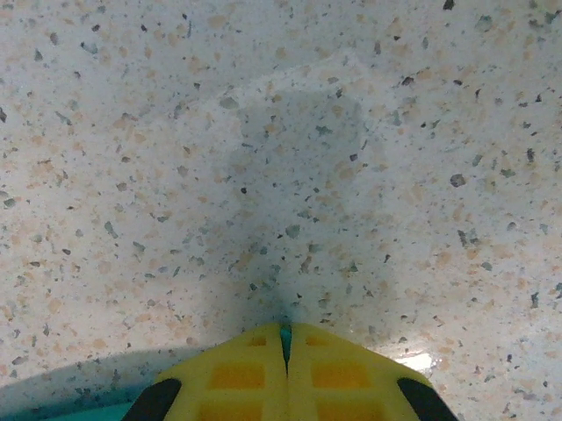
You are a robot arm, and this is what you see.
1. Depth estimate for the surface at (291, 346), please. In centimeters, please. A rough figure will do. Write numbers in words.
eight centimetres
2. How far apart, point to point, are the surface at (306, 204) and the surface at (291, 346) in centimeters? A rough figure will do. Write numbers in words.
three centimetres
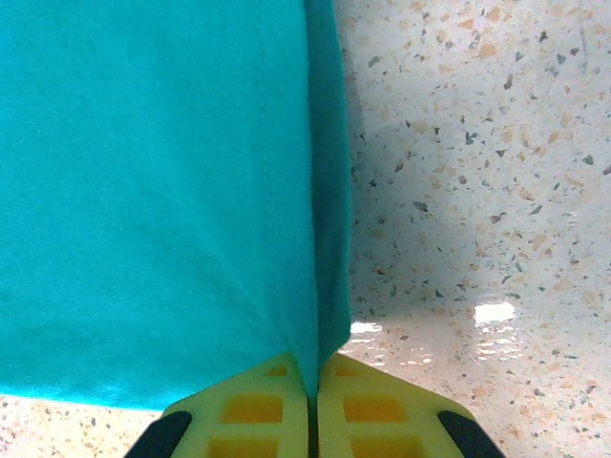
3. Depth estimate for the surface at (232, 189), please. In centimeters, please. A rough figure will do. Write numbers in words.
twelve centimetres
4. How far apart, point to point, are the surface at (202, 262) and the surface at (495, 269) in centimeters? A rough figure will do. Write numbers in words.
nine centimetres
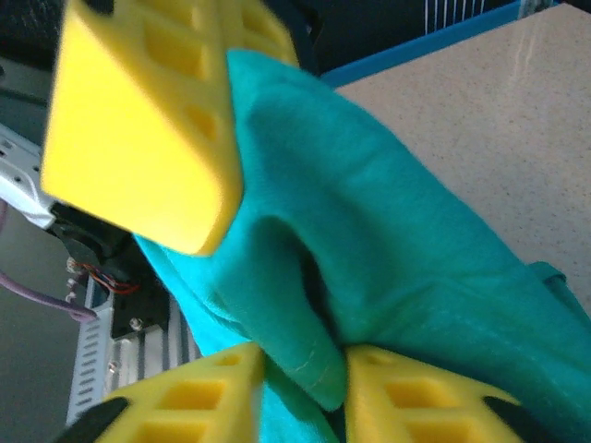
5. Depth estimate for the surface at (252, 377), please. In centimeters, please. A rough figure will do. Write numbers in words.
eight centimetres
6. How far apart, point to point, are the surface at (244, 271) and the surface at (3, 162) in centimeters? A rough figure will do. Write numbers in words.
thirty-seven centimetres
